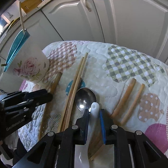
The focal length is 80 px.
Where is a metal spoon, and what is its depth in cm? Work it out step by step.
Location: (85, 98)
Opposite edges: (77, 90), (91, 106)
Size in the image = √((91 − 77)² + (106 − 90)²) = 21 px
Real size ≈ 3.5 cm
Depth = focal length × real size ÷ size in the image = 80 × 3.5 ÷ 21 = 13.3 cm
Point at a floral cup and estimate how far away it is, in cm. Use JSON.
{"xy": [28, 67], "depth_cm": 13.6}
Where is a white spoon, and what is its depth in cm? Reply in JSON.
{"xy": [94, 107], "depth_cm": 11.7}
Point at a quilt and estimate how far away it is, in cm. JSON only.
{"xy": [118, 51], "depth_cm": 14.9}
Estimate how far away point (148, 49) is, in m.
0.348
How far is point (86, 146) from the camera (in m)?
0.107
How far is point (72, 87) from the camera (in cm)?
14.6
